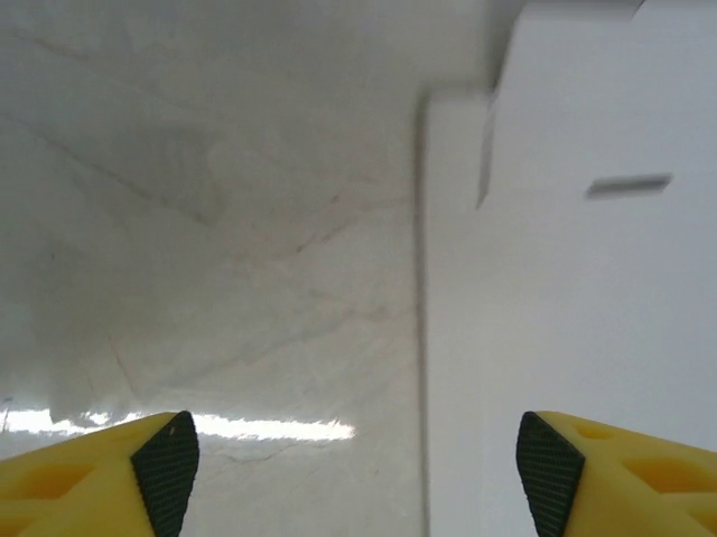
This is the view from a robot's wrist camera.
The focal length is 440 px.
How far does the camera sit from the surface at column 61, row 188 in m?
0.101
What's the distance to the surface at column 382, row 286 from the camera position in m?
0.144
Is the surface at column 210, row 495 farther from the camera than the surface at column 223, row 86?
Yes
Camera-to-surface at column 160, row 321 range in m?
0.117
